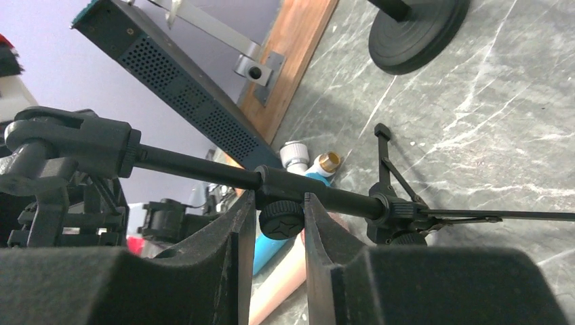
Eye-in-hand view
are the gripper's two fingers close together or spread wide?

They're close together, with only a narrow gap.

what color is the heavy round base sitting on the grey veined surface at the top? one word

Black

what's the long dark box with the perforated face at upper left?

looks like a speaker or soundbar

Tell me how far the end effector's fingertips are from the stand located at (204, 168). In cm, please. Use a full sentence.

Right now, the stand located at (204, 168) is 4.2 centimetres from the gripper tips.

